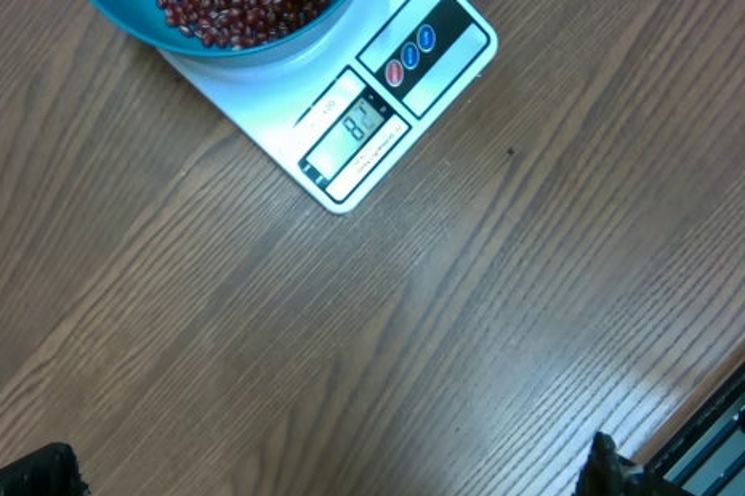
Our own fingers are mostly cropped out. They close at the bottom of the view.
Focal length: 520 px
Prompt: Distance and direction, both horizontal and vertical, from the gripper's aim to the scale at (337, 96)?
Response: right 0 mm, then up 37 mm

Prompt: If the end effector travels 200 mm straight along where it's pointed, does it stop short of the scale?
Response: yes

